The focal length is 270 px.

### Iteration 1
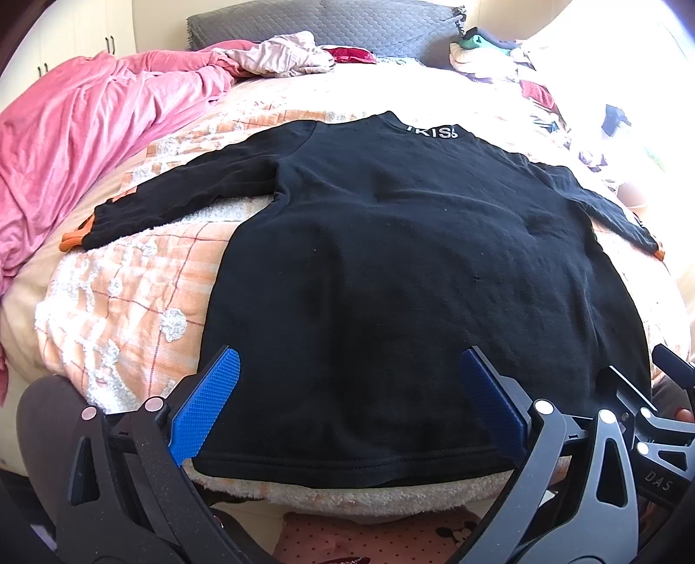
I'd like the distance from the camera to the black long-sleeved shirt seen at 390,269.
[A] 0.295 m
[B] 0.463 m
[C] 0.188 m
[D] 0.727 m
C


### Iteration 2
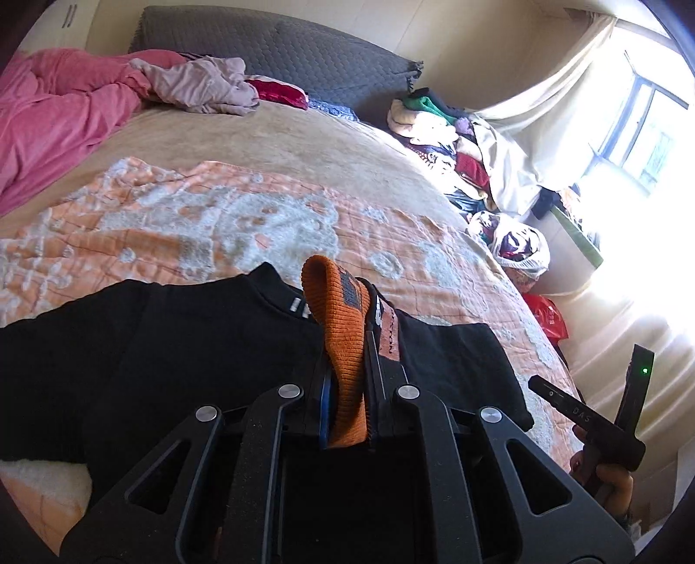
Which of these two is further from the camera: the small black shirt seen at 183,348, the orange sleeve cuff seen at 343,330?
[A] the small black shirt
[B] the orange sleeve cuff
A


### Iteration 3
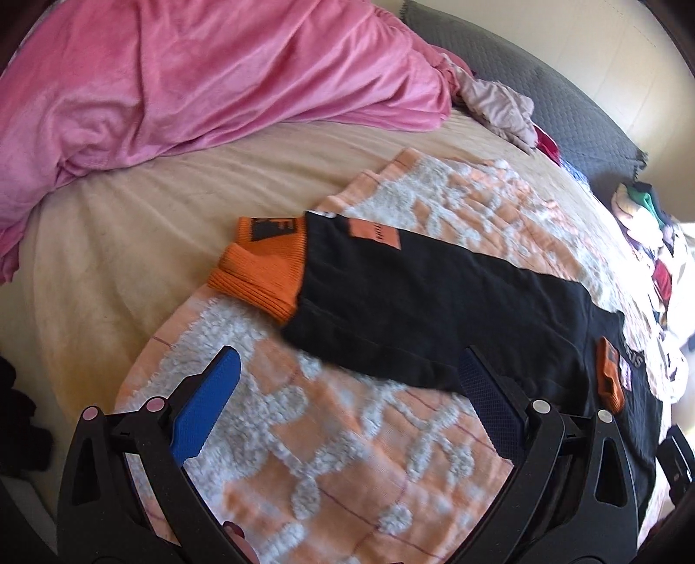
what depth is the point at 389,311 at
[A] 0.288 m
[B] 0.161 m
B

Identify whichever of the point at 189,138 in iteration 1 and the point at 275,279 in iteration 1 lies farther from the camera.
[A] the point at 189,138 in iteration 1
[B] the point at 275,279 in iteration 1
A


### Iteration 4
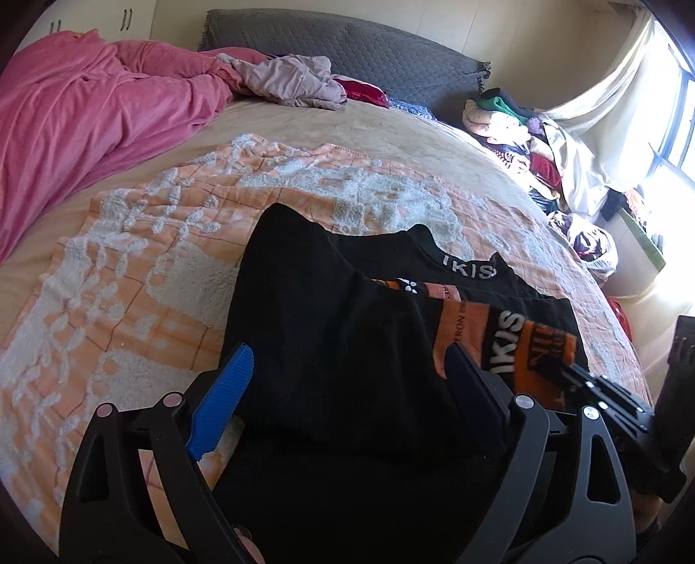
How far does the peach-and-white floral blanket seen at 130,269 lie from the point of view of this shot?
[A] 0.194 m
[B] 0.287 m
A

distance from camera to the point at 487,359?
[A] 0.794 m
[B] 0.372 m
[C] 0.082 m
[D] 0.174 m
D

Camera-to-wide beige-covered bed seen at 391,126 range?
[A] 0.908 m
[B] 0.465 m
A


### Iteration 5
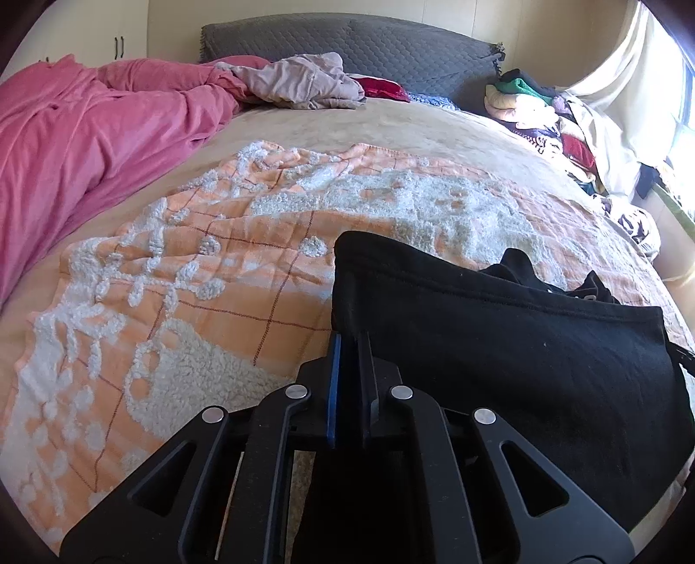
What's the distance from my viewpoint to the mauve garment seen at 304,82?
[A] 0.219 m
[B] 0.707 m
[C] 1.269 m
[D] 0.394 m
B

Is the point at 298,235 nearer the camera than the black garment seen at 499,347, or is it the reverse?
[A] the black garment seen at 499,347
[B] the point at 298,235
A

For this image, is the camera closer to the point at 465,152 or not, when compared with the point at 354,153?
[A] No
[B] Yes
A

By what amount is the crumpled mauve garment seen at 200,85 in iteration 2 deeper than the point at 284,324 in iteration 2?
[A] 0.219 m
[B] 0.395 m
B

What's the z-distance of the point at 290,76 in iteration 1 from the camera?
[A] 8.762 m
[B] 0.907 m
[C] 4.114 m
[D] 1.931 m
B


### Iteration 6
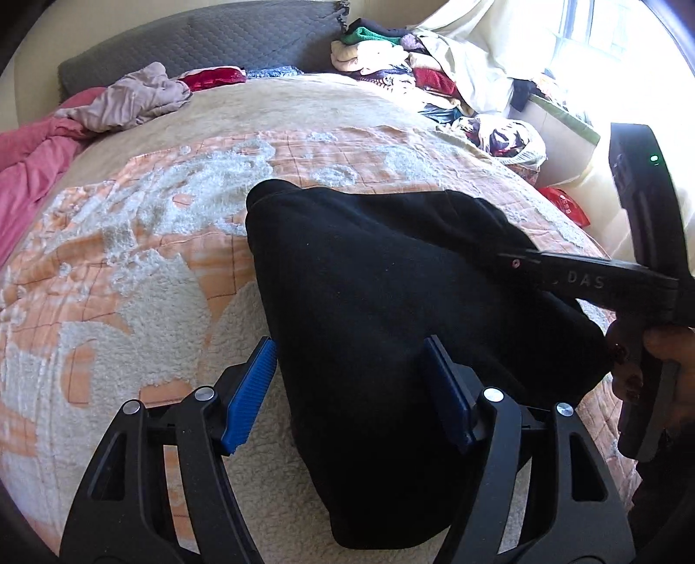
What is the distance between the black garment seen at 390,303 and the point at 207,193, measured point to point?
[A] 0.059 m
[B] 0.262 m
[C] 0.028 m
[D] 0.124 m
B

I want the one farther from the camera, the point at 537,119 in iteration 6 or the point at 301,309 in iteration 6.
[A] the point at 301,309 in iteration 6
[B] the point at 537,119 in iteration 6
B

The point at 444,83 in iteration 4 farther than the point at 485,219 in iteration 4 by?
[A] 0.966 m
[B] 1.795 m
A

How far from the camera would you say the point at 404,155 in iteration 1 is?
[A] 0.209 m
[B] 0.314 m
B

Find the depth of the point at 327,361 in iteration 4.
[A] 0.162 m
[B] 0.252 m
A

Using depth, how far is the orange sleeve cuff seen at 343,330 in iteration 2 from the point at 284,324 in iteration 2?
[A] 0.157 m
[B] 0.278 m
A

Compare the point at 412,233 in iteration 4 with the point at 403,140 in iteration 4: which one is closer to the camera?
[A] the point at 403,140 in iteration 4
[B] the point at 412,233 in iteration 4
B

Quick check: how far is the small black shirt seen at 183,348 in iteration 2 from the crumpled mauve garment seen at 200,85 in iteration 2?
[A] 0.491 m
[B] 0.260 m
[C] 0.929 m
C

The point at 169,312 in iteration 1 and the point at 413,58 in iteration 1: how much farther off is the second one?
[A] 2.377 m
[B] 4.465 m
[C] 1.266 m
C

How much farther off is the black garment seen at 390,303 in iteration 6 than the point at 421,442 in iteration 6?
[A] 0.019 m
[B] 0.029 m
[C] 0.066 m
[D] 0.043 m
D

